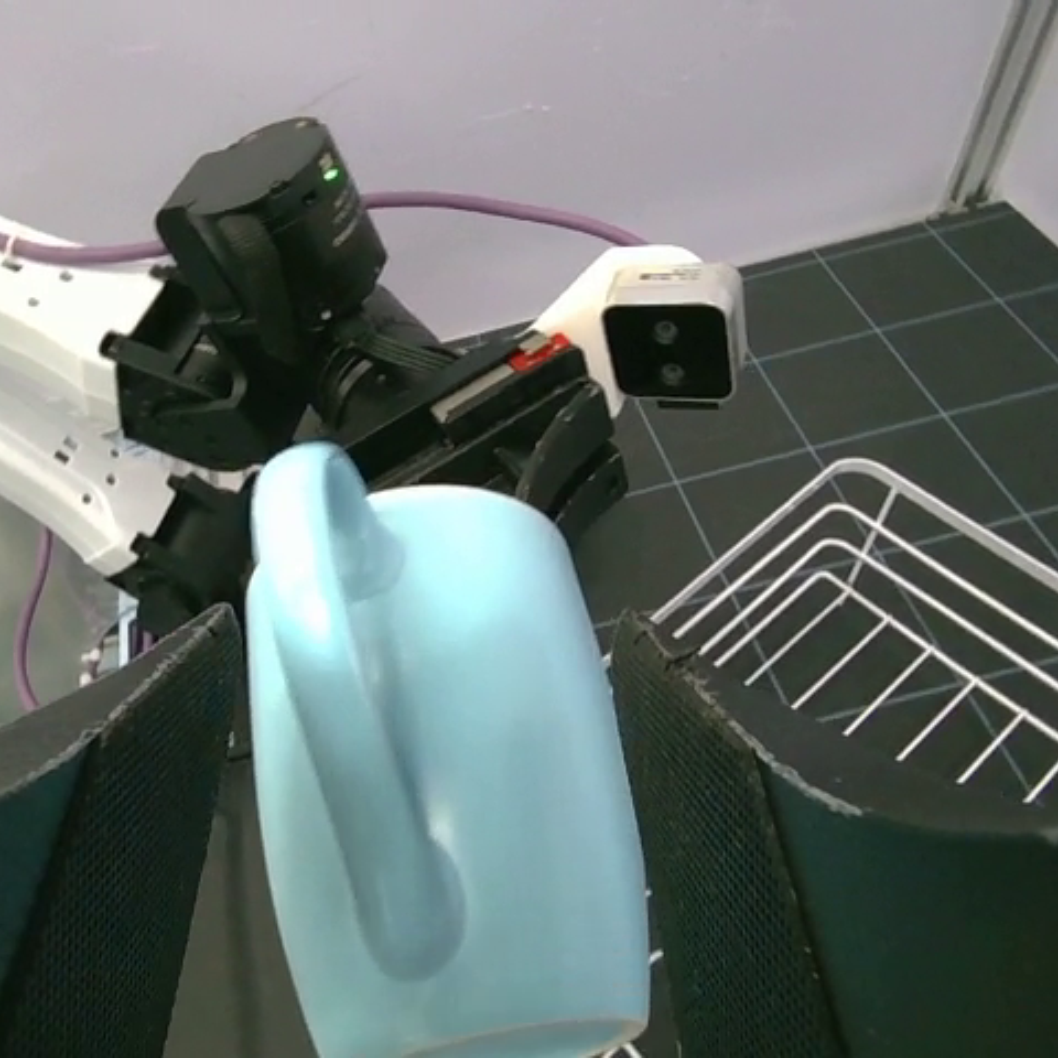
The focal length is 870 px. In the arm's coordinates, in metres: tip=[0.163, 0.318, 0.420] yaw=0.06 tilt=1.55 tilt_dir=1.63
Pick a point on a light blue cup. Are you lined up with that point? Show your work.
Light blue cup: at (452, 854)
Going straight down, the gripper lands at: (439, 679)
Offset right in the image: about 0.001 m
Offset up in the image: about -0.030 m
Image right, in the arm's axes = (cos(yaw), sin(yaw)) = (cos(0.06), sin(0.06)) = (0.998, 0.060)
Image up, in the arm's axes = (-sin(yaw), cos(yaw)) = (-0.060, 0.998)
Move = offset right * image right + offset up * image up = 0.001 * (0.998, 0.060) + (-0.030) * (-0.060, 0.998) = (0.003, -0.030) m
Target = tip + move = (0.163, 0.318) + (0.003, -0.030) = (0.166, 0.288) m
Length of the move = sqrt(0.003^2 + (-0.030)^2) = 0.030 m
Lined up (within 0.02 m)? 0.030 >= 0.02, so no
